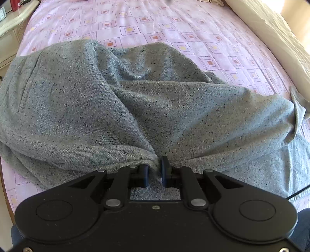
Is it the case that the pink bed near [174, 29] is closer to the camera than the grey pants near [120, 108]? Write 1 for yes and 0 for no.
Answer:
0
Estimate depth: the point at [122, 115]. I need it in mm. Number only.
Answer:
144
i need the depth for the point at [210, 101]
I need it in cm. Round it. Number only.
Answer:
16
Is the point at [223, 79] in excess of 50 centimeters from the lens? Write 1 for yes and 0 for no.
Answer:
0
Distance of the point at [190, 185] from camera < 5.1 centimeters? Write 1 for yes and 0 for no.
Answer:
0
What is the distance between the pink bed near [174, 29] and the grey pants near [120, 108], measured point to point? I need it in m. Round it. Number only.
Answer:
0.25
